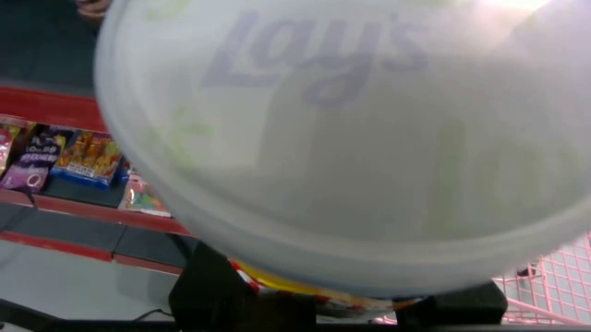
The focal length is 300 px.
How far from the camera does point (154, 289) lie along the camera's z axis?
1.062 metres

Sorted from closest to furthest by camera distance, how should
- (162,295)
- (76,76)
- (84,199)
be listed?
(76,76) < (84,199) < (162,295)

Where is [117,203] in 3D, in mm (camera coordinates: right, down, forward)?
(-415, 86, 712)

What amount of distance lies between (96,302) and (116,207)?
582mm

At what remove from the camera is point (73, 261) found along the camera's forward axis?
1115 millimetres

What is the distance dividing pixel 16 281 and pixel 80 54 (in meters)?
1.194

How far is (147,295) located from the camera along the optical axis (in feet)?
3.465

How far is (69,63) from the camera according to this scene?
349 mm

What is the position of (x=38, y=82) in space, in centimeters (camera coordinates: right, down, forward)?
(-28.2, -9.4, 33.3)

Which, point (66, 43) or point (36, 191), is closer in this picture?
point (66, 43)

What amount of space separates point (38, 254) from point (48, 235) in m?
0.106

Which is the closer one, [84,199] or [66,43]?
[66,43]

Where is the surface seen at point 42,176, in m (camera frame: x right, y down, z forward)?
(-0.617, 0.023, 0.743)

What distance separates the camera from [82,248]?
1.085 m

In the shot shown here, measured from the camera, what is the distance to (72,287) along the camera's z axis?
42.49 inches

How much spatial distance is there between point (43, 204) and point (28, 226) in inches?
21.17

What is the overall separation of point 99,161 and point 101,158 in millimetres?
11

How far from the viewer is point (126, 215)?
27.97 inches

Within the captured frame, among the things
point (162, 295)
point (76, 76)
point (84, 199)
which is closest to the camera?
point (76, 76)

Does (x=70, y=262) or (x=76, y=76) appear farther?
(x=70, y=262)

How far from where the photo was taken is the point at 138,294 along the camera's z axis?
1060 mm

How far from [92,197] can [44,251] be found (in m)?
0.664

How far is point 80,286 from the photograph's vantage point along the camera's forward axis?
1080mm
